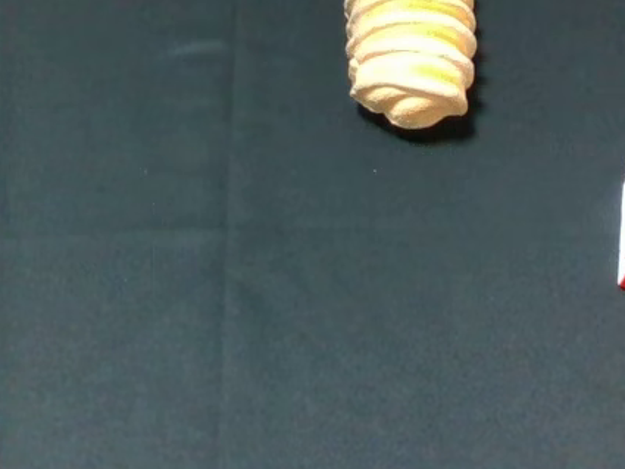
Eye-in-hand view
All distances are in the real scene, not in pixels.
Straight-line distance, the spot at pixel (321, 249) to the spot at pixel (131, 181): 10.0 centimetres.
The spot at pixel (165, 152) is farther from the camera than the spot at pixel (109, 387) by 6.4 centimetres.
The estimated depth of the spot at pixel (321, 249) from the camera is 41.9 centimetres.
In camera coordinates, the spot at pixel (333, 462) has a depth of 36.4 centimetres.
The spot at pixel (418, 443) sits 36.8 centimetres from the camera.
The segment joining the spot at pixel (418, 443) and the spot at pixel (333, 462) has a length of 3.6 centimetres.
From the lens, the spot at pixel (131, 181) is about 43.8 centimetres away.
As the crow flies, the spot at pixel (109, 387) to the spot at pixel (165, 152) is 12.4 centimetres.
